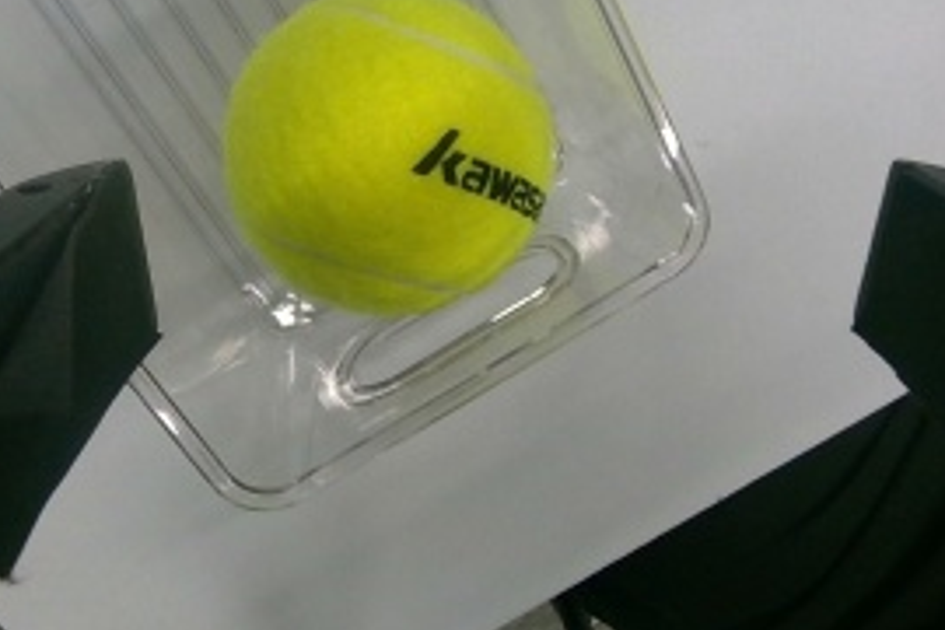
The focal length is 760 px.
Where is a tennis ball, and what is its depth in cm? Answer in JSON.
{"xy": [386, 131], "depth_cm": 12.9}
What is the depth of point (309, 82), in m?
0.130
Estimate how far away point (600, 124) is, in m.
0.204
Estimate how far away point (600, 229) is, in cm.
21.2
